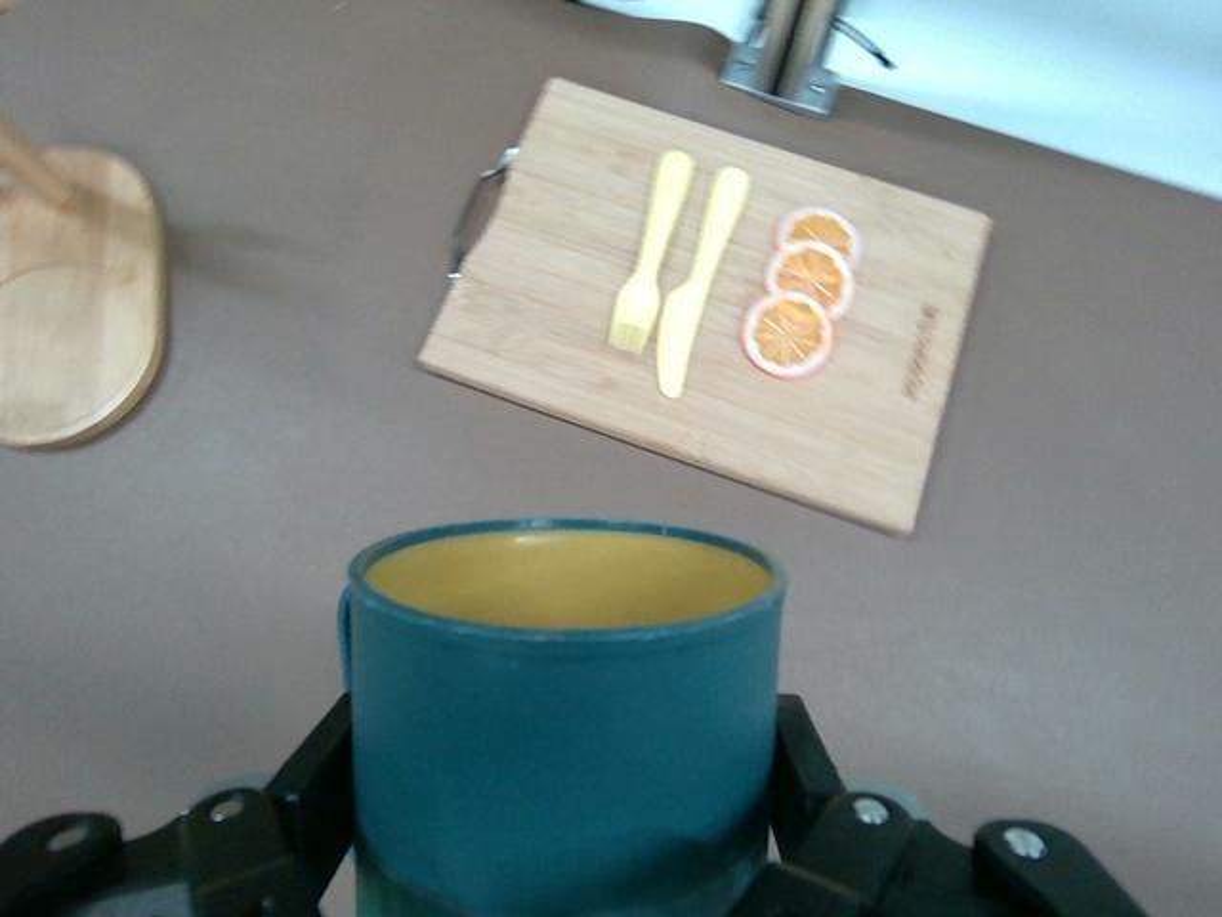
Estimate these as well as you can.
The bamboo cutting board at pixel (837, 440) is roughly 32.2cm across.
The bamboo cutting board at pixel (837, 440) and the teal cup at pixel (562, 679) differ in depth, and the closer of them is the teal cup.
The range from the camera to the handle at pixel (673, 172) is 50.6cm.
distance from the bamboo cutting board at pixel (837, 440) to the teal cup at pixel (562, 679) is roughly 39.9cm
